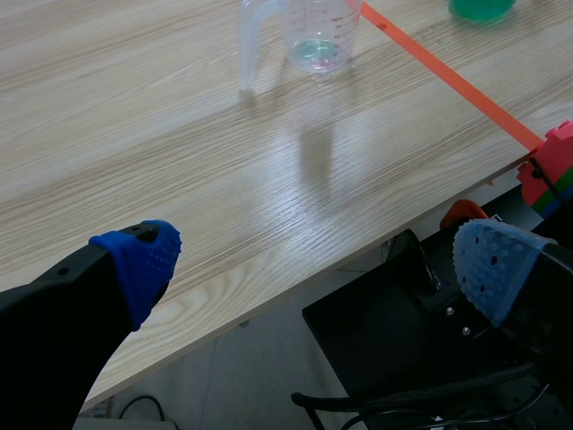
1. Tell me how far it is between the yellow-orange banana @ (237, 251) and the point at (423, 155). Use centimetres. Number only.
not in the image
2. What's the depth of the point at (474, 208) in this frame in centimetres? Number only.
51.6
